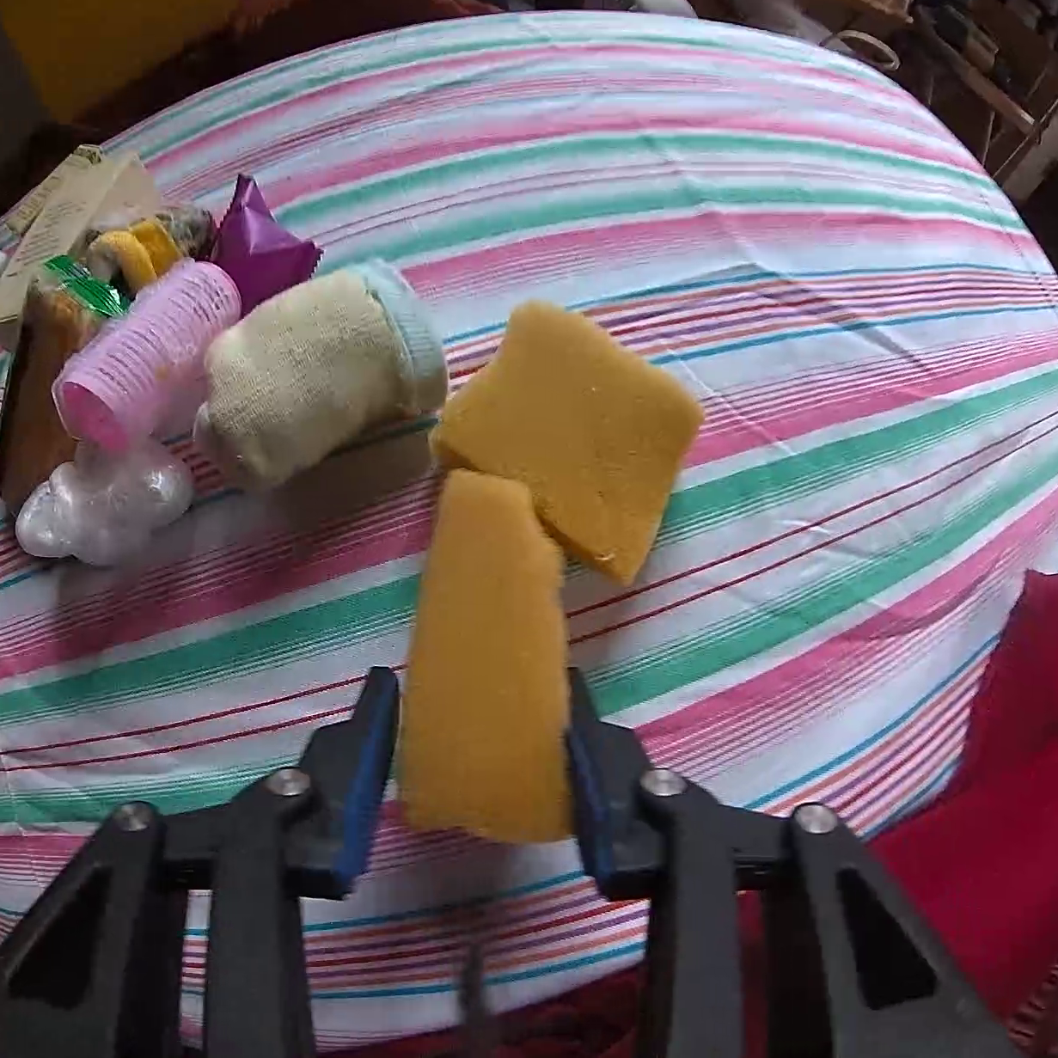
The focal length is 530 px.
Sliding the camera sideways to get the pink hair roller out of the shot quickest, which way should it move, right or left? right
To line the pink hair roller up vertically with the narrow yellow sponge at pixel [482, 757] in the picture, must the pink hair roller slide to the left? no
With a dark bar growing down from the image's top, would the purple packet at pixel [262, 256] stay uncovered longer than the narrow yellow sponge? no
Tapping the purple packet at pixel [262, 256] on its right edge sends it which way, toward the centre or away from the centre of the image? away from the centre
A robot reported the purple packet at pixel [262, 256] as the more distant object compared with the narrow yellow sponge. Was that report accurate? yes
Suppose the narrow yellow sponge and the purple packet at pixel [262, 256] traded spots. Would the narrow yellow sponge then be farther from the camera than the purple packet at pixel [262, 256]? yes
